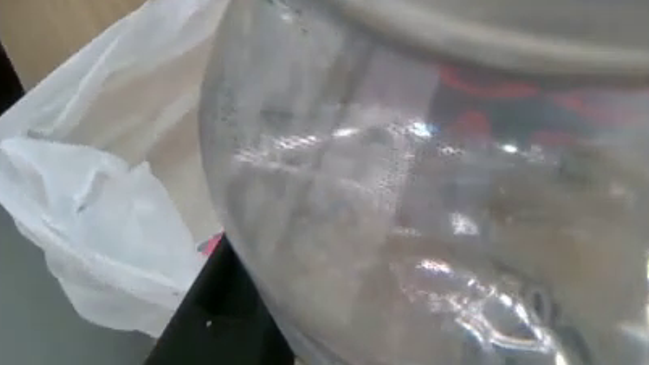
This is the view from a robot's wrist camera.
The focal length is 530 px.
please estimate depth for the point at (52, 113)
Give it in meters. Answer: It's roughly 0.419 m from the lens.
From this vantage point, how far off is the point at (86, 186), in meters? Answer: Somewhere near 0.372 m.
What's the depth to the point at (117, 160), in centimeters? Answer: The camera is 40.0 cm from the point at (117, 160).
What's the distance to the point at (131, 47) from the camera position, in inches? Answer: It's about 17.4 in away.
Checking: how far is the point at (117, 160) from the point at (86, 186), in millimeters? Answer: That's roughly 35 mm.
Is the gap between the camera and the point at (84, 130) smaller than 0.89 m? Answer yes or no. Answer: Yes
